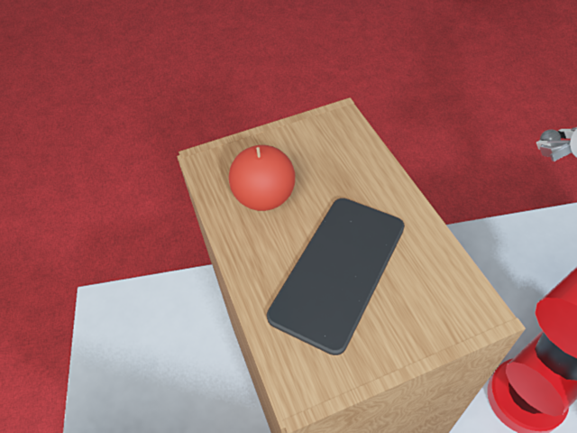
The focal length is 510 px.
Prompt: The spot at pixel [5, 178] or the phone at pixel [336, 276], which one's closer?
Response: phone at pixel [336, 276]

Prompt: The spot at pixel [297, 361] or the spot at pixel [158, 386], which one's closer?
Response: spot at pixel [297, 361]

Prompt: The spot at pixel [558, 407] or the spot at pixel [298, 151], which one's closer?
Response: spot at pixel [298, 151]

